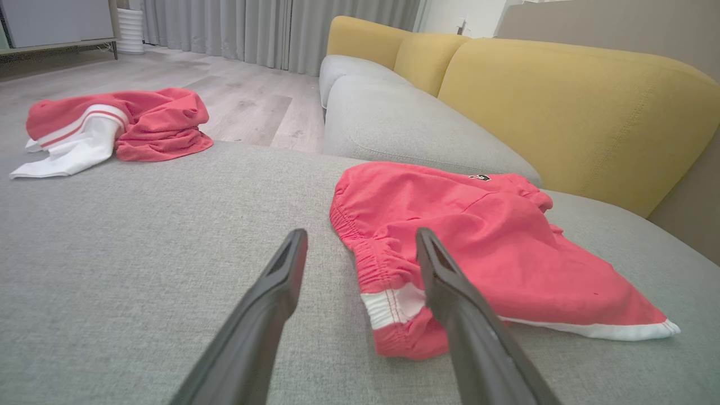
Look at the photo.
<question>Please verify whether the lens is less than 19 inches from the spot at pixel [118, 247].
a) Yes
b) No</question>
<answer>a</answer>
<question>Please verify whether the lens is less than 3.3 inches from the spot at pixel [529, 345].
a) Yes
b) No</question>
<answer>b</answer>
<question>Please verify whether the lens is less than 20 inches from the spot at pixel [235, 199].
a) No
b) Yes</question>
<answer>b</answer>
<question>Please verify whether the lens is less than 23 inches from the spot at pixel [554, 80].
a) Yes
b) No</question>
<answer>b</answer>
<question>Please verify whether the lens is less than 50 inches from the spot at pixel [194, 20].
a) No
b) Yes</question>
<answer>a</answer>
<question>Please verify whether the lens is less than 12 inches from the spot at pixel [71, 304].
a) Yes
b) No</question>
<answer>a</answer>
